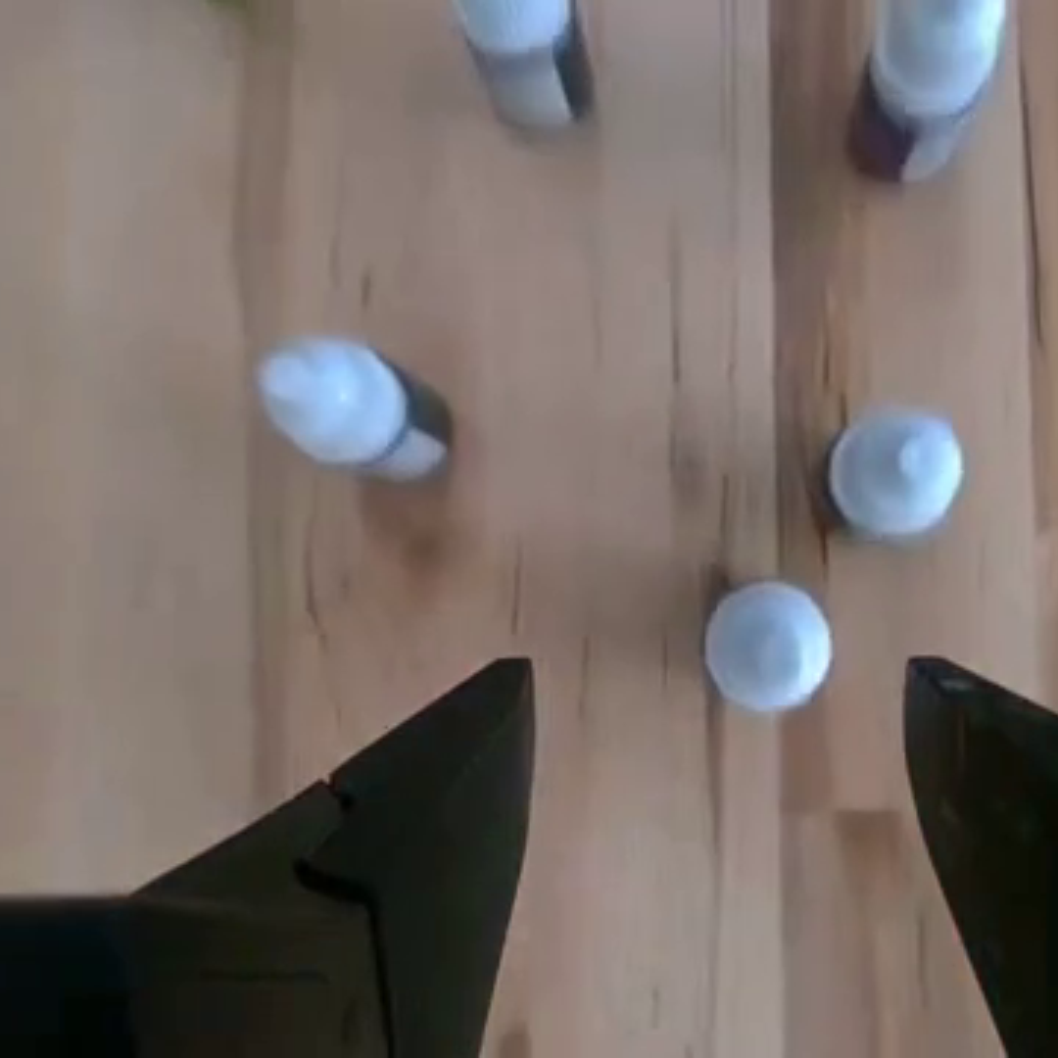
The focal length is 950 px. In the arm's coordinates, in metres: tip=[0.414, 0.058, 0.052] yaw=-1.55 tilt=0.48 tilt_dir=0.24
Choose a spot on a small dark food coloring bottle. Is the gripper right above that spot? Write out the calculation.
Small dark food coloring bottle: at (527, 89)
Going straight down, the gripper lands at: (725, 683)
Offset right in the image: about -0.031 m
Offset up in the image: about 0.095 m
Image right, in the arm's axes = (cos(yaw), sin(yaw)) = (cos(-1.55), sin(-1.55)) = (0.021, -1.000)
Image up, in the arm's axes = (-sin(yaw), cos(yaw)) = (1.000, 0.021)
Move = offset right * image right + offset up * image up = -0.031 * (0.021, -1.000) + 0.095 * (1.000, 0.021) = (0.094, 0.033) m
Goal = tip + move = (0.414, 0.058) + (0.094, 0.033) = (0.508, 0.091) m
Length of the move = sqrt(0.094^2 + 0.033^2) = 0.100 m
Lined up (within 0.02 m)? 0.100 >= 0.02, so no
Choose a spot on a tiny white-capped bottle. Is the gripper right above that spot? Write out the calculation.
Tiny white-capped bottle: at (351, 409)
Going straight down, the gripper lands at: (725, 683)
Offset right in the image: about -0.050 m
Offset up in the image: about 0.037 m
Image right, in the arm's axes = (cos(yaw), sin(yaw)) = (cos(-1.55), sin(-1.55)) = (0.021, -1.000)
Image up, in the arm's axes = (-sin(yaw), cos(yaw)) = (1.000, 0.021)
Move = offset right * image right + offset up * image up = -0.050 * (0.021, -1.000) + 0.037 * (1.000, 0.021) = (0.036, 0.051) m
Goal = tip + move = (0.414, 0.058) + (0.036, 0.051) = (0.450, 0.109) m
Length of the move = sqrt(0.036^2 + 0.051^2) = 0.062 m
Lined up (within 0.02 m)? 0.062 >= 0.02, so no
